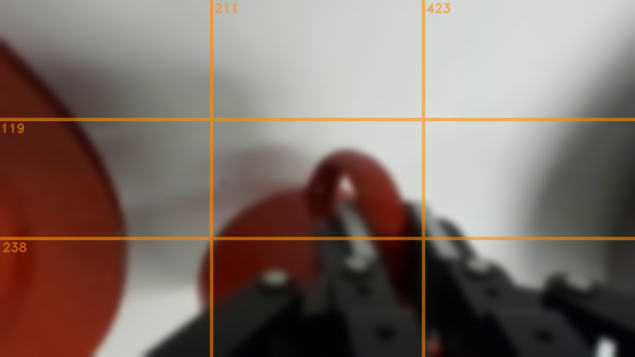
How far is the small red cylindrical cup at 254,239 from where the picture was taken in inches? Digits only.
7.3
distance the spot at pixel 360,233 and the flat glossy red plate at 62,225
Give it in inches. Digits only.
4.6
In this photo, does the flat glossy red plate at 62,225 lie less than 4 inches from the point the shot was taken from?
No.
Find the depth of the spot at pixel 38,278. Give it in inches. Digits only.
8.5
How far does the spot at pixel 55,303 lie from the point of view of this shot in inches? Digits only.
8.7
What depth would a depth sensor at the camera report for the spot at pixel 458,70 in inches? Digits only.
8.9
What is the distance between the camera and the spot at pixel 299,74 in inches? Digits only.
8.3
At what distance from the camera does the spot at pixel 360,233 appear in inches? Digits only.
5.9
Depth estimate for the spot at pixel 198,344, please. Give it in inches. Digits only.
3.9
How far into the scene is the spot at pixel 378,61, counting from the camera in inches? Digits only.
8.4
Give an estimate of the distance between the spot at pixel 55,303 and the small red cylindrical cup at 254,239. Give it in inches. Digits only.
3.8
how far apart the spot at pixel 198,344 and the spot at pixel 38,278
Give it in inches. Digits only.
5.8
